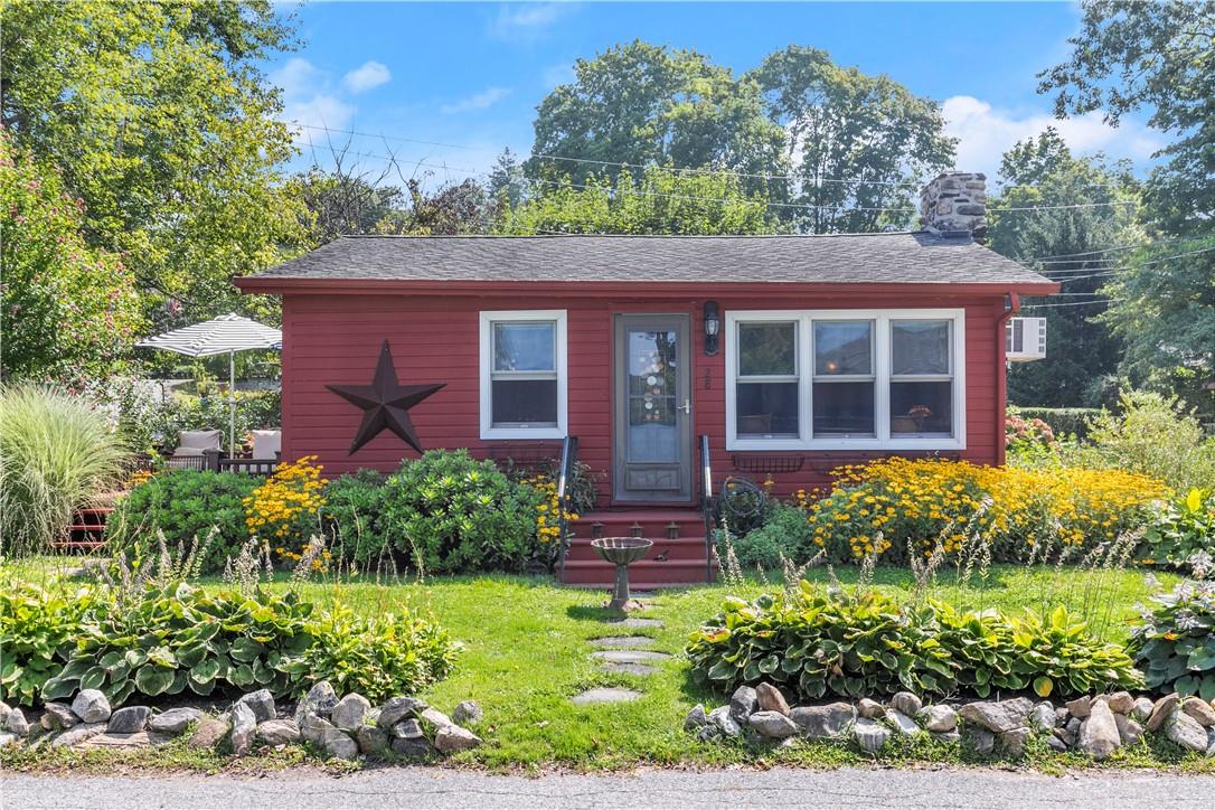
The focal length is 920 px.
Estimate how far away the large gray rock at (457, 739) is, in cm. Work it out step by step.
Edges: (434, 747), (477, 736)
Actual span ≈ 18.9 cm
Span in the image = √((477 − 434)² + (747 − 736)²) = 44 px
Depth = focal length × actual span ÷ span in the image = 920 × 18.9 ÷ 44 = 395.2 cm
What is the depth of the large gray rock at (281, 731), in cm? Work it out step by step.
Edges: (257, 735), (299, 730)
Actual span ≈ 18.5 cm
Span in the image = √((299 − 257)² + (735 − 730)²) = 42 px
Depth = focal length × actual span ÷ span in the image = 920 × 18.5 ÷ 42 = 405.2 cm
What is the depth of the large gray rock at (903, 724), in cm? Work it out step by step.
Edges: (885, 712), (922, 732)
Actual span ≈ 18.4 cm
Span in the image = √((922 − 885)² + (732 − 712)²) = 42 px
Depth = focal length × actual span ÷ span in the image = 920 × 18.4 ÷ 42 = 403.0 cm
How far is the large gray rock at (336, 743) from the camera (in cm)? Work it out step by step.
Edges: (320, 735), (358, 754)
Actual span ≈ 18.4 cm
Span in the image = √((358 − 320)² + (754 − 735)²) = 42 px
Depth = focal length × actual span ÷ span in the image = 920 × 18.4 ÷ 42 = 403.0 cm
